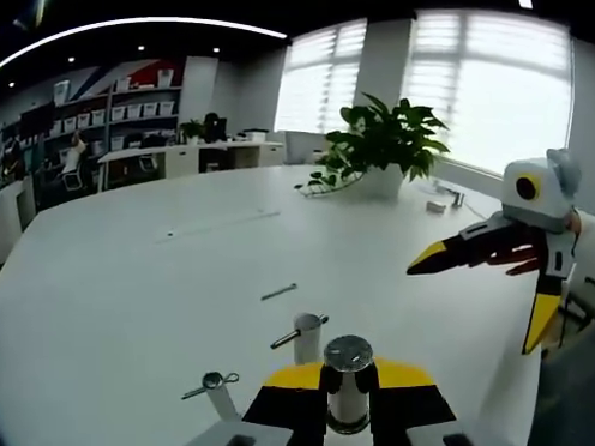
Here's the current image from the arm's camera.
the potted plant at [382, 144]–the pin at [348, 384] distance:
0.778 metres
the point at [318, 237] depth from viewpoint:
0.476 metres
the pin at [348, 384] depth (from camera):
0.086 metres
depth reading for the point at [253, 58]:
4.591 metres
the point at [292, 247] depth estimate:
0.434 metres
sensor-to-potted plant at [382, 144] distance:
0.752 metres
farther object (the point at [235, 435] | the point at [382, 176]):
the point at [382, 176]
